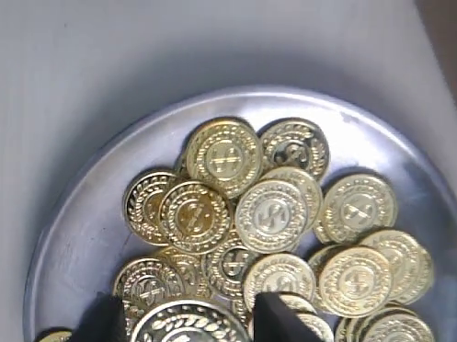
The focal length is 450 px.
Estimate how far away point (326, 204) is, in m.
0.206
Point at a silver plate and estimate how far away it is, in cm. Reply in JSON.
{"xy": [86, 243], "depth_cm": 20.2}
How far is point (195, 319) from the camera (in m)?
0.120
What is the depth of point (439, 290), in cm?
21.4
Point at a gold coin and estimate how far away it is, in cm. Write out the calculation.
Location: (223, 151)
Opposite edges: (191, 136), (259, 173)
Size in the image = sqrt((259 - 191)^2 + (173 - 136)^2) = 77 px
Actual size: about 3.4 cm
Distance from the camera = focal length * actual size / size in the image = 450 * 3.4 / 77 = 19.9 cm
